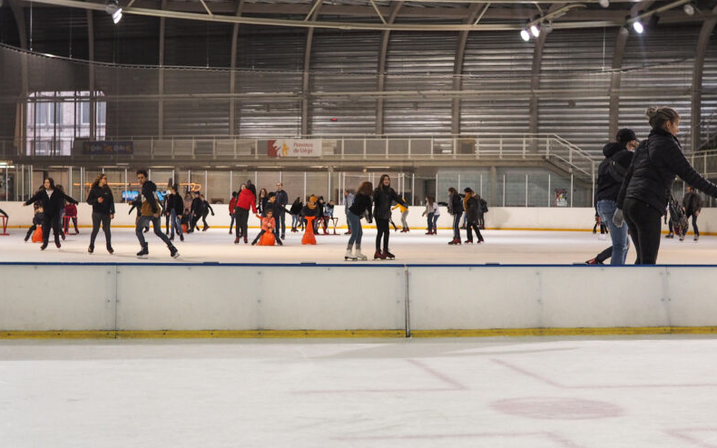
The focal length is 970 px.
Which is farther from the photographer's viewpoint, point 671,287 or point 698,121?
point 698,121

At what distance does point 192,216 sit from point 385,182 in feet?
47.4

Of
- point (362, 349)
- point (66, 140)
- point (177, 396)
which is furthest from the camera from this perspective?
point (66, 140)

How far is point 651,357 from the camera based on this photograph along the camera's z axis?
706cm

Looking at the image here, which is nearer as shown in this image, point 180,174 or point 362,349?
point 362,349

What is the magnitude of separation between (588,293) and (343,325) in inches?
86.3

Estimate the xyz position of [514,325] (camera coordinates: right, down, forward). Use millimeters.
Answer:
(1354, 880, 8501)

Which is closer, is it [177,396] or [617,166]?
[177,396]

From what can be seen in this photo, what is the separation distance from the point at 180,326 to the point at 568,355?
10.6 feet

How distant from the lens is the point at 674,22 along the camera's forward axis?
3885cm

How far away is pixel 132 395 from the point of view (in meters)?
5.40

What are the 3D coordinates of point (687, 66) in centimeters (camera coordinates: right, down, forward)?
(1320, -632, 3920)

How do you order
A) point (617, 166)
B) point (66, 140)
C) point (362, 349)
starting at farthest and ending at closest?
point (66, 140) > point (617, 166) > point (362, 349)

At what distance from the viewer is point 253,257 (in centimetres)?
1635

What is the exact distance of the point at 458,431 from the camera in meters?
4.49

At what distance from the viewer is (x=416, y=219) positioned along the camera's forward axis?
121 ft

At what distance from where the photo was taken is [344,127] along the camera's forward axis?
133 ft

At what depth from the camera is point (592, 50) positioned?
4012cm

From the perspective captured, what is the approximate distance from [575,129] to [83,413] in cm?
3682

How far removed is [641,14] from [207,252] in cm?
2540

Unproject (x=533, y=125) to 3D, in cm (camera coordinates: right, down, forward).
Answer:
(720, -406, 4018)

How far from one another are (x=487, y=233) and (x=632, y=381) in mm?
26367

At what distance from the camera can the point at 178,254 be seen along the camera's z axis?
16.9 meters
